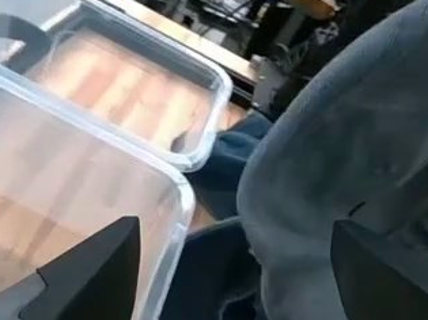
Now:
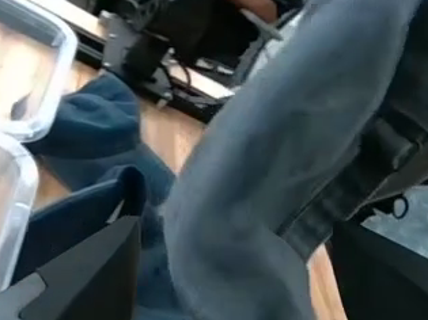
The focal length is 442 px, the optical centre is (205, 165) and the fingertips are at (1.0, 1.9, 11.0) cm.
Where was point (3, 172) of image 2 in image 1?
[166, 197]
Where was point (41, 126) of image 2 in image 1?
[198, 159]
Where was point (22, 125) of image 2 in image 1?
[181, 157]
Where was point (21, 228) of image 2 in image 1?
[179, 245]
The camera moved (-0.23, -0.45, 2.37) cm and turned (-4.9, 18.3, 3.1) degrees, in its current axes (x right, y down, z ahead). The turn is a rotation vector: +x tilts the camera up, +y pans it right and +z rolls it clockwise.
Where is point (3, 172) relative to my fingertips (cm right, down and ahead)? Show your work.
Match in image 1: (166, 197)
Lens distortion: small, but the parallax is too slight for a reliable depth
Estimated depth ≈ 28.4 cm
Right of the camera = (x - centre x) * depth / focal length = (3 - 205) * 28.4 / 442 = -13.0 cm
Down from the camera = (y - centre y) * depth / focal length = (172 - 165) * 28.4 / 442 = 0.4 cm
From the fingertips = (right, down, depth) - fingertips = (-13.0, 0.4, 28.4) - (1.0, 1.9, 11.0) = (-14.0, -1.5, 17.4) cm
Would the fingertips close on that exact spot? no
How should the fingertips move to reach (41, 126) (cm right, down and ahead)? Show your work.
Match in image 1: (198, 159)
Lens distortion: small
Corrected for the turn = (198, 159) rotated by (4.9, -18.3, -3.1) degrees = (49, 124)
Disparity in x = 49 - 41 = 8 px, too small to triangulate
Estimated depth ≈ 30.9 cm
Right of the camera = (x - centre x) * depth / focal length = (41 - 205) * 30.9 / 442 = -11.5 cm
Down from the camera = (y - centre y) * depth / focal length = (126 - 165) * 30.9 / 442 = -2.7 cm
From the fingertips = (right, down, depth) - fingertips = (-11.5, -2.7, 30.9) - (1.0, 1.9, 11.0) = (-12.5, -4.6, 19.9) cm
Would the fingertips close on that exact spot? no
